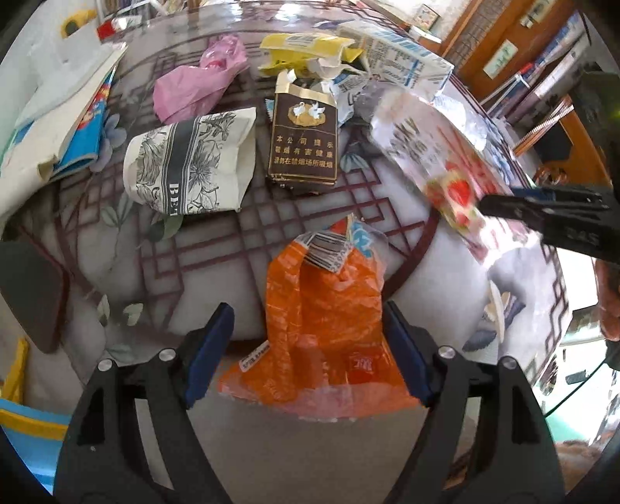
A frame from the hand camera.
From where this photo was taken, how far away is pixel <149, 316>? 128 mm
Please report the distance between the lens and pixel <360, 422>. 131 mm
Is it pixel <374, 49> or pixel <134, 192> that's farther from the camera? pixel <374, 49>
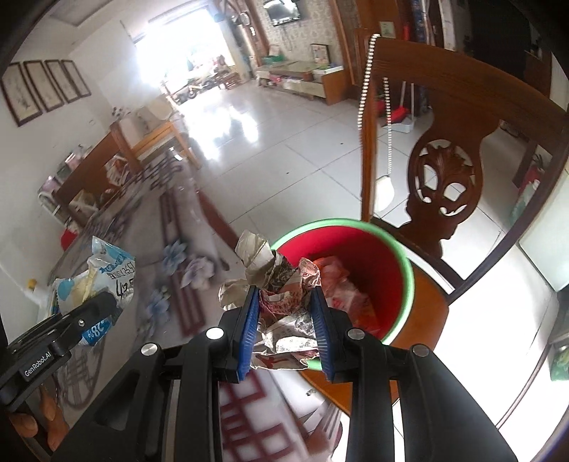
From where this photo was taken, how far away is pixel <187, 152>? 1832 mm
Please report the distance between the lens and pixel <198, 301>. 264 mm
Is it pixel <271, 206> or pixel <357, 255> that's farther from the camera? pixel <271, 206>
